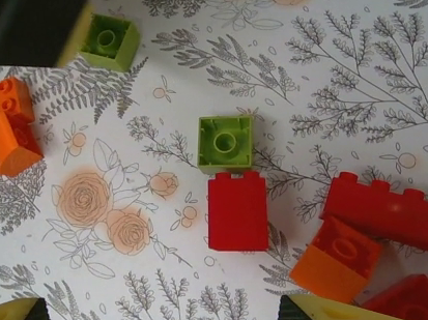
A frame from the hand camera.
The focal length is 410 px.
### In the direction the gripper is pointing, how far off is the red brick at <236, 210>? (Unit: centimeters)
Approx. 11.7 cm

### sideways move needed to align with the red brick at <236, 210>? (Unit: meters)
0.041 m to the right

